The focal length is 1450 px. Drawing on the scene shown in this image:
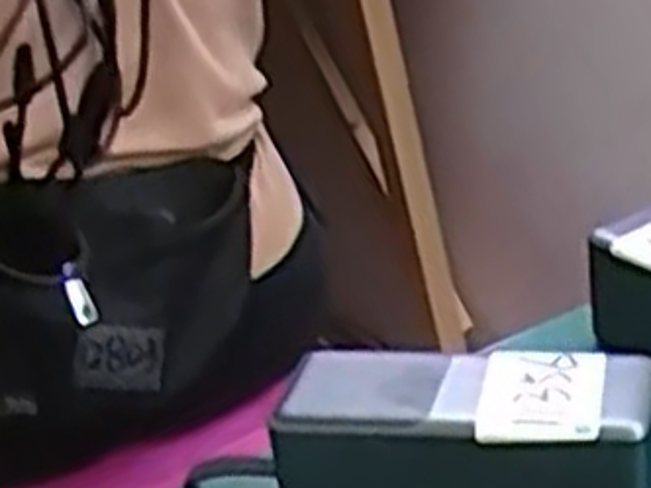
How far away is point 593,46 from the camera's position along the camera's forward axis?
1.58 meters

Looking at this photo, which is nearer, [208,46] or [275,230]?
[208,46]

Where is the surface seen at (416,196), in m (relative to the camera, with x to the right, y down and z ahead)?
(0.100, -0.052, 1.600)

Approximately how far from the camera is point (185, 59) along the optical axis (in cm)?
82.4

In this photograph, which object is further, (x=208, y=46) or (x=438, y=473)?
(x=208, y=46)

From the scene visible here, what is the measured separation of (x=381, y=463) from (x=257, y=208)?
0.48 m

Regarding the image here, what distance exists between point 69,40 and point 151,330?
0.737 ft

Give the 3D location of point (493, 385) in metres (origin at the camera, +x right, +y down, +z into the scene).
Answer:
(0.056, 0.047, 0.482)

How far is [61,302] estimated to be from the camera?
82.2cm

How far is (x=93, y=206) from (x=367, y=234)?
18.35 inches

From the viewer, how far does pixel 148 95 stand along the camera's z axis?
80.3cm

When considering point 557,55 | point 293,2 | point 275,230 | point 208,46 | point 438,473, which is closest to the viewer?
point 438,473

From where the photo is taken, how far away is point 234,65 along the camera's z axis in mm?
886

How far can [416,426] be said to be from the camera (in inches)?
18.68

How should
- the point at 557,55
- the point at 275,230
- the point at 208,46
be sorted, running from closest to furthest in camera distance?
the point at 208,46, the point at 275,230, the point at 557,55

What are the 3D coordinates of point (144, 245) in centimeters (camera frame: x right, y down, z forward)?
(-10.4, 0.2, 86.5)

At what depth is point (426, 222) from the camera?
1610 millimetres

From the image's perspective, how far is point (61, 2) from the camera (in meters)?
0.69

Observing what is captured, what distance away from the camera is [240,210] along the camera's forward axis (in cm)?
92.7

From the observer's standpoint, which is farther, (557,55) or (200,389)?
(557,55)

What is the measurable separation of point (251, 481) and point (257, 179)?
1.459 ft

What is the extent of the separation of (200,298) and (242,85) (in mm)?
133

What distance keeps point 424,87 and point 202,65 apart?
2.361ft
